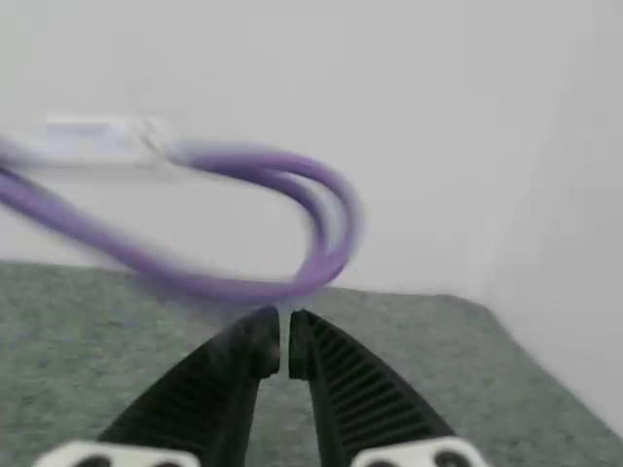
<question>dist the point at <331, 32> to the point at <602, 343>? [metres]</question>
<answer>0.437</answer>
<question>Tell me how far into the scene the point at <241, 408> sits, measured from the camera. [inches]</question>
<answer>3.7</answer>
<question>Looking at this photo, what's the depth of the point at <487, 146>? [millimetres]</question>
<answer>558</answer>
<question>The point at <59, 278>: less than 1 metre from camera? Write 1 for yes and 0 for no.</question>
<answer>1</answer>
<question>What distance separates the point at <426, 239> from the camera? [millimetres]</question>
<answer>585</answer>
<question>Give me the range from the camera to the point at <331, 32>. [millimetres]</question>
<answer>438</answer>
